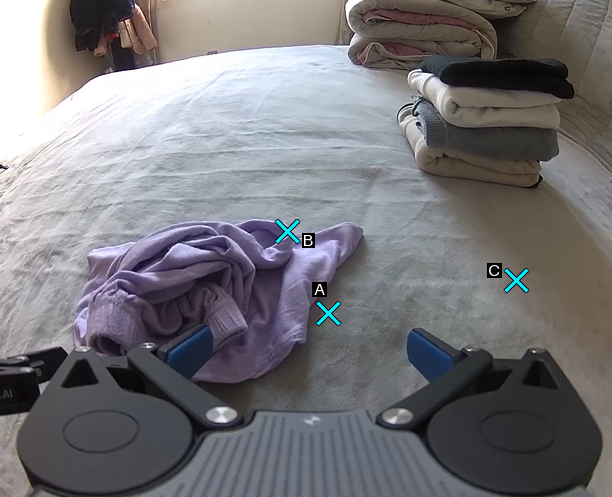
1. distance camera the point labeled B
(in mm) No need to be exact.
240 millimetres
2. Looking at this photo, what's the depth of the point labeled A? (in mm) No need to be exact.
214 millimetres
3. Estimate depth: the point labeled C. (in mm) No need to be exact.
225 millimetres
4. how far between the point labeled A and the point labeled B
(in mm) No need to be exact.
73 millimetres
